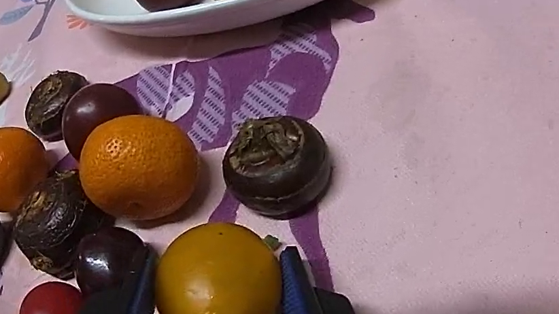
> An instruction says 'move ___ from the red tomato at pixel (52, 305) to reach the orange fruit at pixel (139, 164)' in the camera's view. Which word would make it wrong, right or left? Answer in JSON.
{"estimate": "left"}
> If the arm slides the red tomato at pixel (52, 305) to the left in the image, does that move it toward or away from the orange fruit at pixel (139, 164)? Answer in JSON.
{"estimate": "away from"}
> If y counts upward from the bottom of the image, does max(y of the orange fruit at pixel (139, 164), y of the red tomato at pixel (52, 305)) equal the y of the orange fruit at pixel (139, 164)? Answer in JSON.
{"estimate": "yes"}
